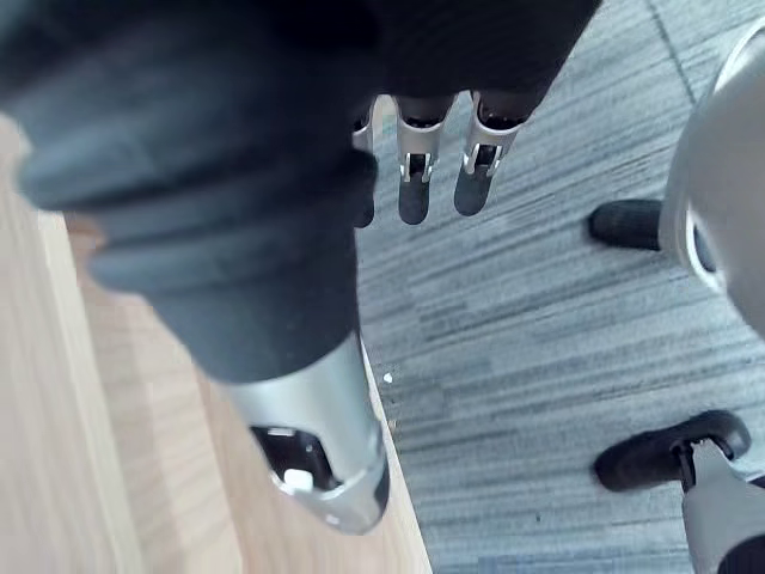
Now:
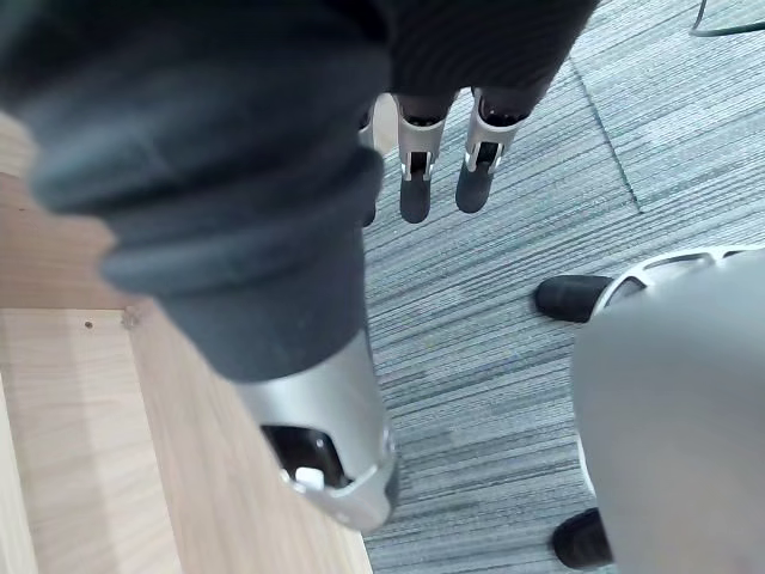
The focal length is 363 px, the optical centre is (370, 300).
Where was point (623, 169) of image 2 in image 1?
[689, 85]
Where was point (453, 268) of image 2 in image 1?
[500, 196]
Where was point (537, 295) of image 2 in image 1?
[591, 222]
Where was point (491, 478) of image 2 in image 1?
[533, 406]
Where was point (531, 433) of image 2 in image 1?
[577, 361]
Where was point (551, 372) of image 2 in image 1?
[602, 300]
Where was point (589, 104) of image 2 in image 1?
[654, 16]
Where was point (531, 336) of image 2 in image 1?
[582, 264]
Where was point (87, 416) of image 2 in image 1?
[137, 342]
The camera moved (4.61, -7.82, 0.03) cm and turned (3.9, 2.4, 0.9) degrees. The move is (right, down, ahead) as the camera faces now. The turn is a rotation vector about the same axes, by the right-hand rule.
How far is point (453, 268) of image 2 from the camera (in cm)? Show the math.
In image 1: (500, 196)
Lens distortion: small
Without the rotation = (500, 196) rotated by (-3.9, -2.4, -0.9) degrees = (480, 222)
Shift in y = 222 - 268 = -46 px
Pixels from centre = 222 - 300 = -78 px
Depth = (focal length × move down - pixels from centre × move ahead) / shift = (363 × (-7.82) - (-78) × 0.03) / (-46) = (-2838.66 - (-2.34)) / (-46) = -2836.32 / (-46) = 61.7 cm
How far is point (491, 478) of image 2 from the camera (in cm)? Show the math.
In image 1: (533, 406)
Lens distortion: small
Without the rotation = (533, 406) rotated by (-3.9, -2.4, -0.9) degrees = (520, 429)
Shift in y = 429 - 478 = -49 px
Pixels from centre = 429 - 300 = 129 px
Depth = (focal length × move down - pixels from centre × move ahead) / shift = (363 × (-7.82) - 129 × 0.03) / (-49) = (-2838.66 - 3.87) / (-49) = -2842.53 / (-49) = 58.0 cm
